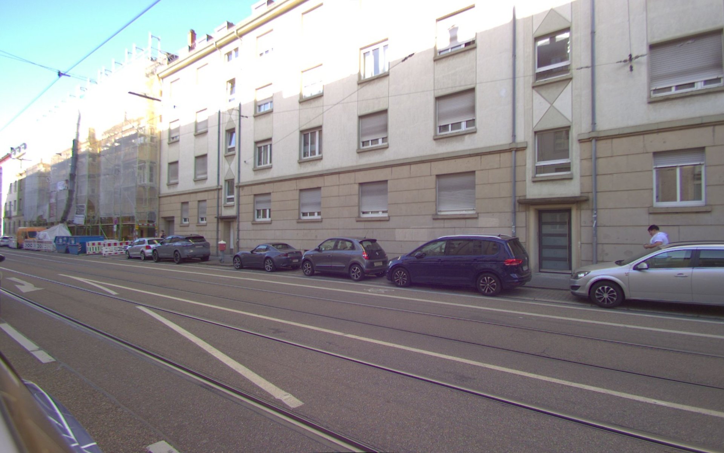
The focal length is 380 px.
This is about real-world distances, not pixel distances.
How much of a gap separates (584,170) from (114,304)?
45.3 ft

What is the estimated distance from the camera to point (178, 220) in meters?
29.2

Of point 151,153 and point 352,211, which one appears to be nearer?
point 352,211

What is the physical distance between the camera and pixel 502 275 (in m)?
10.1

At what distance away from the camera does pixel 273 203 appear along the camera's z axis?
22078mm

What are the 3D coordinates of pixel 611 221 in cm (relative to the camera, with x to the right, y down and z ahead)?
(805, -11, 1188)

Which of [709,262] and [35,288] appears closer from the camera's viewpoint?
[709,262]

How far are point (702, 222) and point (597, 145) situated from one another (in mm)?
3487

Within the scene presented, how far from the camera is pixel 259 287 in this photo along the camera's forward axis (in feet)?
36.3

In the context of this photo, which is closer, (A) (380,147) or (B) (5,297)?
(B) (5,297)

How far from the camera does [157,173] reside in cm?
3101

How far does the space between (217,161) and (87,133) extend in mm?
20822

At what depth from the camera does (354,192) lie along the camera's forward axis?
60.2ft

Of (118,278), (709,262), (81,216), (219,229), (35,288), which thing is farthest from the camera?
(81,216)

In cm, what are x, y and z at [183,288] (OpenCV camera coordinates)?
(-500, 176, 1085)

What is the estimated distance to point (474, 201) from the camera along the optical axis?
14.9 metres

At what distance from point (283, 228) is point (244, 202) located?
13.7 ft

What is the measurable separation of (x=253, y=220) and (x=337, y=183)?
23.5ft

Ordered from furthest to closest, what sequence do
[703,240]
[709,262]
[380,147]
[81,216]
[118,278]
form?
[81,216]
[380,147]
[118,278]
[703,240]
[709,262]

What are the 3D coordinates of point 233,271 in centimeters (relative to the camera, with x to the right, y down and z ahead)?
(-568, 209, 1737)

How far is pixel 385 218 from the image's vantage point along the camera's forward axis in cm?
1713

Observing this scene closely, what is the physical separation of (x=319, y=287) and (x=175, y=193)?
2251cm

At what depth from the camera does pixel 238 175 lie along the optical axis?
24.3 m
